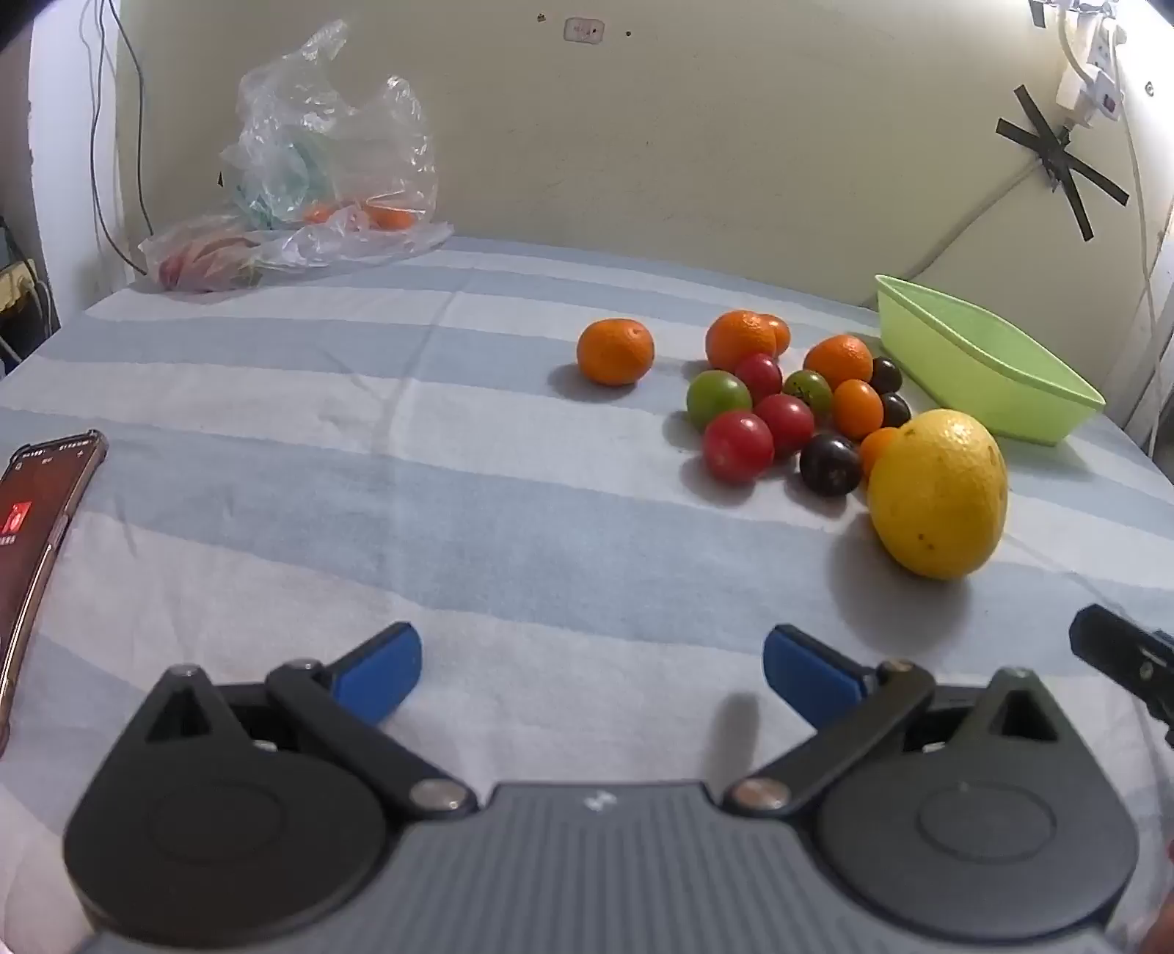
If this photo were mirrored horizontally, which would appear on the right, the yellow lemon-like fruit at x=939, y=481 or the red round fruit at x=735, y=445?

The red round fruit.

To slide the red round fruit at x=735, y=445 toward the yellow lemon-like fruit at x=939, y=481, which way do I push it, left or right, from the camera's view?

Right.

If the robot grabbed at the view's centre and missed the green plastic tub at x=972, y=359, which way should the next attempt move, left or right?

Right.

